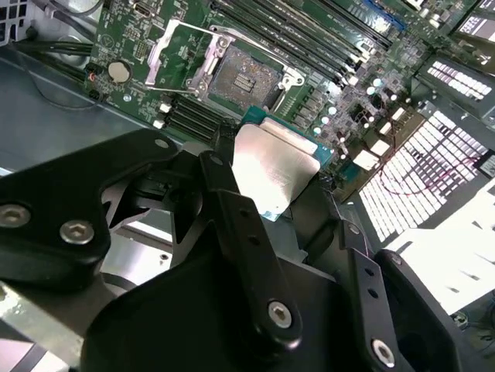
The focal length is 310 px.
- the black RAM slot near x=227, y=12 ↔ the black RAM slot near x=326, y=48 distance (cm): 9.6
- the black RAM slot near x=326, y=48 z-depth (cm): 28.6
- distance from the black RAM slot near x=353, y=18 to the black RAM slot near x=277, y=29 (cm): 6.6
